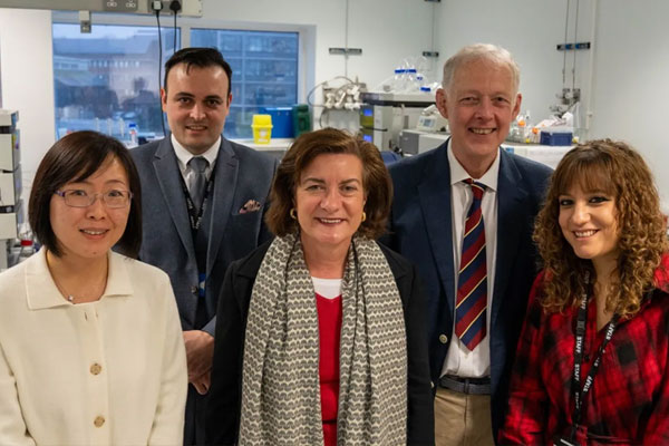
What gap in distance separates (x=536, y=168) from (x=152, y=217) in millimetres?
1059

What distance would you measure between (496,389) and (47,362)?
105 centimetres

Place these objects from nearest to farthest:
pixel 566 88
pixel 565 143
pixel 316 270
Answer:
pixel 316 270
pixel 565 143
pixel 566 88

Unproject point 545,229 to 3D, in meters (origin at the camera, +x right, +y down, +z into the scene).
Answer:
(0.51, 0.01, 1.66)

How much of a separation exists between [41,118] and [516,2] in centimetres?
374

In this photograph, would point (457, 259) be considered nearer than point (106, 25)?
Yes

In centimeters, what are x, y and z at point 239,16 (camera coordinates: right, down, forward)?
(-81, -176, 584)

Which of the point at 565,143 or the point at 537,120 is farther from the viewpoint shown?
the point at 537,120

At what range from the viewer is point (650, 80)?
418cm

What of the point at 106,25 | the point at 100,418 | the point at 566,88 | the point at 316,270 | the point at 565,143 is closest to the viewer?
the point at 100,418

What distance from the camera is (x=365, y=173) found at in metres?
1.59

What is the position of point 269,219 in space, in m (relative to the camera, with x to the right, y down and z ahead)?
(-0.16, -0.01, 1.65)

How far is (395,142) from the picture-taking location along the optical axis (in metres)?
4.57

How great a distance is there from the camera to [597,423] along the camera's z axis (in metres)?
1.52

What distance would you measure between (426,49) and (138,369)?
18.3ft

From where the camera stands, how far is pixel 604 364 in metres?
1.50

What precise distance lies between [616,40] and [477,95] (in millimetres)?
3060

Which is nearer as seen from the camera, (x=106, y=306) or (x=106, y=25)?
(x=106, y=306)

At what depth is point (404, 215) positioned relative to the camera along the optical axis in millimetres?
1838

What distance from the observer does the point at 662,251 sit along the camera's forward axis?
5.07 ft

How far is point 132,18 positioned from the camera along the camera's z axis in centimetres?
586

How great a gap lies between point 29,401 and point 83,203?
40cm

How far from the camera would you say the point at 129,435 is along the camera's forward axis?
140 cm
